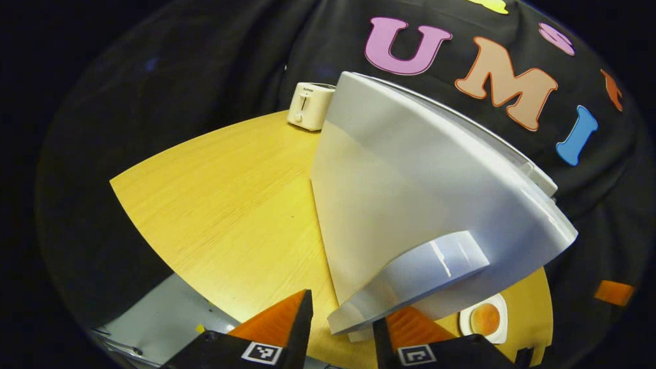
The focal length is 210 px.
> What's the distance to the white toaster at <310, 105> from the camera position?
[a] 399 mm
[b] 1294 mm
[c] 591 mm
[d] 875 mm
c
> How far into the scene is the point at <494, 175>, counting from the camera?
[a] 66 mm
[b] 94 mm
a
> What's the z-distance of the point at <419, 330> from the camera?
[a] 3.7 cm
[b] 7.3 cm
b
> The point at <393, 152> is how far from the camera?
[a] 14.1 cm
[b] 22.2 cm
a
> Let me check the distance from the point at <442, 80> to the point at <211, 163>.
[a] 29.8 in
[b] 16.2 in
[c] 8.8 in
a
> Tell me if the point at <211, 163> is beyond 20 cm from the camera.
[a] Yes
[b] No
a
